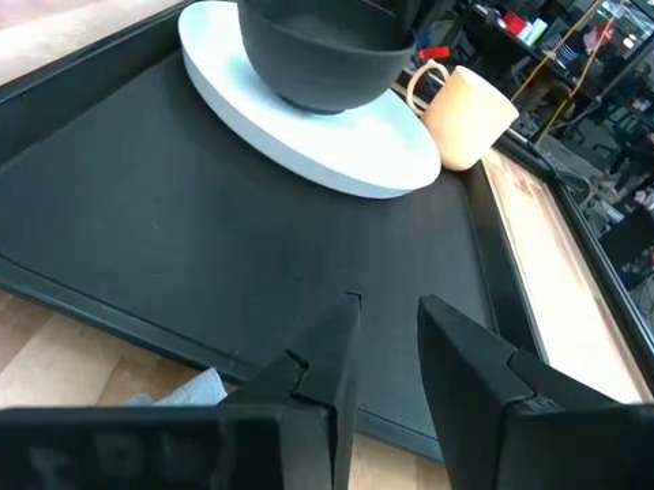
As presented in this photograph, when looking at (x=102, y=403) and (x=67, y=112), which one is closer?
(x=102, y=403)

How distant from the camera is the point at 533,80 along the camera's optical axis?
3401mm

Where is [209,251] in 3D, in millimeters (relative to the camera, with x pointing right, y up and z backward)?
(-63, -3, -244)

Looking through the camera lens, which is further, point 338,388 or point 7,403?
point 7,403

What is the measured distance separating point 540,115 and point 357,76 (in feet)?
12.161

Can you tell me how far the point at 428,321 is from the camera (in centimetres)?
9.3

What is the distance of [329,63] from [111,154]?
160mm

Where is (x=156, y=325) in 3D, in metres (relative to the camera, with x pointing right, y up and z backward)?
(-0.069, -0.033, -0.186)

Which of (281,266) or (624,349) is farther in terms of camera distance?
(624,349)

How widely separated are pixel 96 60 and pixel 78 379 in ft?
0.631

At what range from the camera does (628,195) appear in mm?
3423

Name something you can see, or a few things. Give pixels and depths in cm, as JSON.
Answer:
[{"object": "napkin", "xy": [181, 392], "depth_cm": 16.6}]

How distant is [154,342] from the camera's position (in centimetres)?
17.7

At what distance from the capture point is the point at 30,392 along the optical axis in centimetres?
16.0

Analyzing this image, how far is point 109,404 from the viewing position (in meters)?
0.169

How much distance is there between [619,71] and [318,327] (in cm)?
436.9

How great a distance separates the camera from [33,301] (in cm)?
16.5

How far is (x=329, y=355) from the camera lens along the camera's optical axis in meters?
0.074
